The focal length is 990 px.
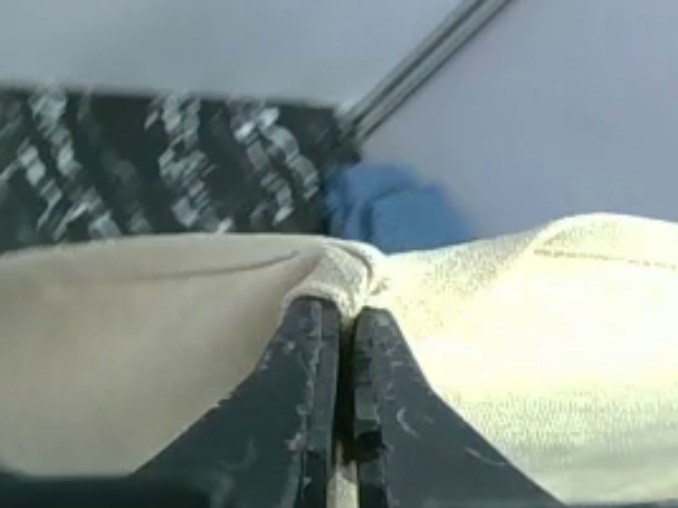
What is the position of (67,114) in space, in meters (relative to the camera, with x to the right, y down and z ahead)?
(-0.238, -0.123, 0.863)

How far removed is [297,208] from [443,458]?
0.904 meters

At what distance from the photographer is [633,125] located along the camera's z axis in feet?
3.107

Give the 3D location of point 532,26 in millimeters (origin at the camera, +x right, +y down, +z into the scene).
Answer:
(202, -238, 1013)

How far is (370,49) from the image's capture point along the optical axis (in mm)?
1059

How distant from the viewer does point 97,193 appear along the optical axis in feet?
2.745

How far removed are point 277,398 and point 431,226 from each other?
3.105 ft

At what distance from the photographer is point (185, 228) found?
2.885 feet

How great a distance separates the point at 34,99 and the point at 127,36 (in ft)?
0.317

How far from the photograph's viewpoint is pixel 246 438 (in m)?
0.092

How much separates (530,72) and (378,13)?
171 millimetres

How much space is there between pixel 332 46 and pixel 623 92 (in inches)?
11.76

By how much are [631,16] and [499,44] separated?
15.2 cm

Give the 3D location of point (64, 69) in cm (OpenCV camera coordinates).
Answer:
(-23.9, -16.2, 85.8)

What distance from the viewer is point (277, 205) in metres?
0.973

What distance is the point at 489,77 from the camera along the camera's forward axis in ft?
3.454

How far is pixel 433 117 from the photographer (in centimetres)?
110.7

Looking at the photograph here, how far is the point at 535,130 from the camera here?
1.022 metres
